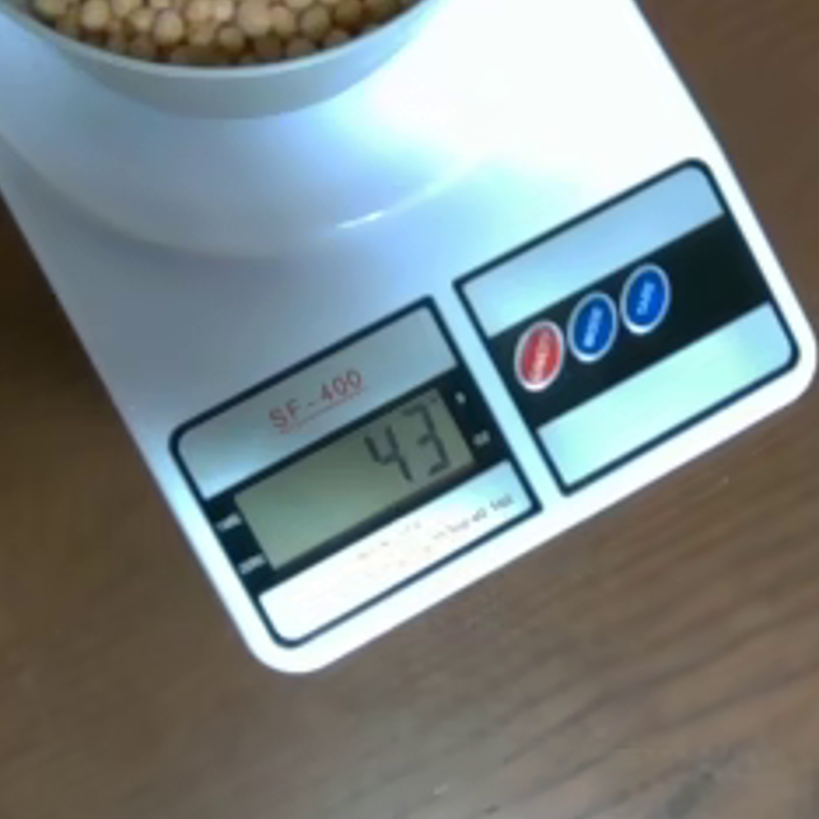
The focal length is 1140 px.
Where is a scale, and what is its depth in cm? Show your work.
Location: (428, 299)
Opposite edges: (70, 321), (640, 15)
Apparent size = sqrt((640 - 70)^2 + (321 - 15)^2) = 647 px
Physical size ≈ 15.1 cm
Distance = focal length * physical size / apparent size = 1140 * 15.1 / 647 = 26.6 cm
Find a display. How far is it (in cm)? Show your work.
Location: (404, 453)
Opposite edges: (254, 529), (456, 426)
Apparent size = sqrt((456 - 254)^2 + (529 - 426)^2) = 227 px
Physical size ≈ 5.1 cm
Distance = focal length * physical size / apparent size = 1140 * 5.1 / 227 = 25.6 cm
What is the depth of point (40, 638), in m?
0.263
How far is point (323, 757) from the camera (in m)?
0.266
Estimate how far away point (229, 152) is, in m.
0.237
